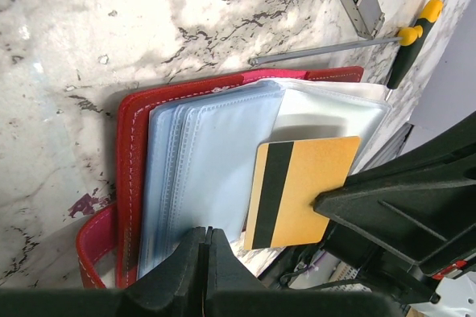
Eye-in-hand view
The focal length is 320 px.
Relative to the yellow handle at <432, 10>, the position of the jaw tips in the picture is lower.
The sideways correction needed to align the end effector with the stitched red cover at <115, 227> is 33 millimetres left.
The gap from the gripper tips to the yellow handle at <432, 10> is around 286 millimetres.
